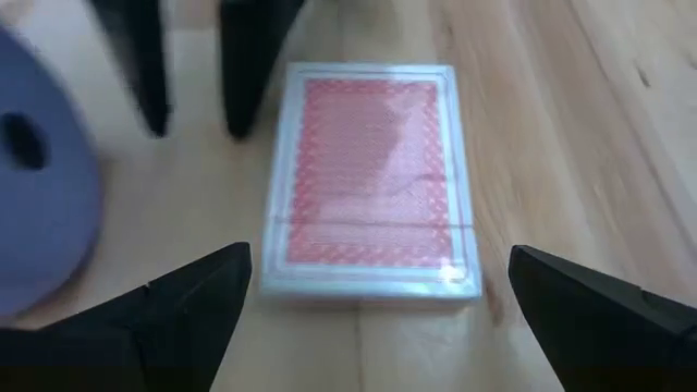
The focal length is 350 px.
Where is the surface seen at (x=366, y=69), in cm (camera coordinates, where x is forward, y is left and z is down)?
(14.5, -0.7, -5.3)

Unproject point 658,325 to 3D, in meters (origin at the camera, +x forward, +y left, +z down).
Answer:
(0.061, -0.054, 0.022)

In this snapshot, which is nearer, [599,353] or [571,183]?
[599,353]

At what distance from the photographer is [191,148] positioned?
0.487 ft

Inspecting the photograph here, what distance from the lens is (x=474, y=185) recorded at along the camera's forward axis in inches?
5.52

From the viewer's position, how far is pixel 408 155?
0.414 ft

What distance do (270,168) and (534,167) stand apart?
0.352 feet

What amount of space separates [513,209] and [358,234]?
6.4 centimetres

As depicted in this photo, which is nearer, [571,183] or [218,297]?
[218,297]

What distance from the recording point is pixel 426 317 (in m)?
0.118

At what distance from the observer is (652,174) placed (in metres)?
0.141

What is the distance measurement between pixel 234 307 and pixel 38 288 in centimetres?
6.9

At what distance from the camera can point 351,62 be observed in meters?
0.169

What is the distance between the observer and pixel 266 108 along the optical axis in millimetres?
158

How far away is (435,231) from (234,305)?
0.064 metres

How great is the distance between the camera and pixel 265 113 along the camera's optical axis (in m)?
0.157

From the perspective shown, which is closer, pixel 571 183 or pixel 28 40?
pixel 571 183
